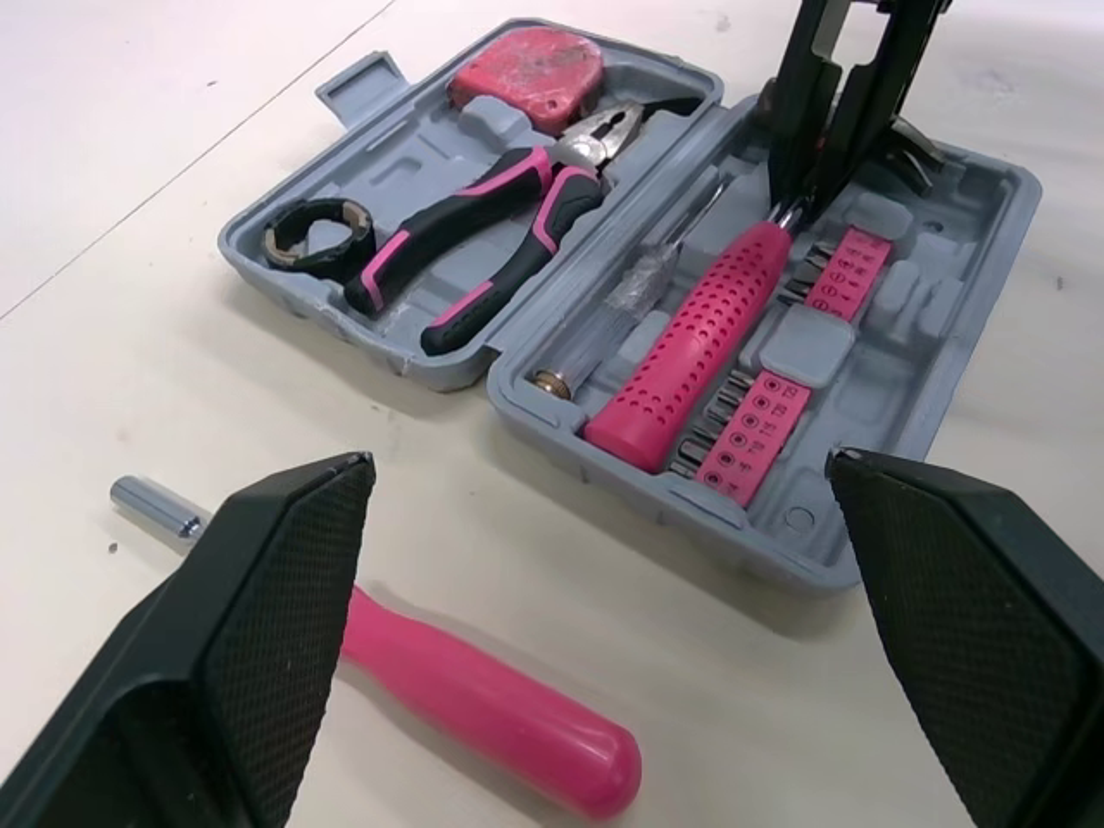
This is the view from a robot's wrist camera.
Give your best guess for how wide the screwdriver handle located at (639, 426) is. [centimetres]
2.1 cm
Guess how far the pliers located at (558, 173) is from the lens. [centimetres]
27.6 cm
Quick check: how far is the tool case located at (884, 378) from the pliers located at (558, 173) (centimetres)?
14.8 cm
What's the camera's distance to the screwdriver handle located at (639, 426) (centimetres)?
19.3 cm
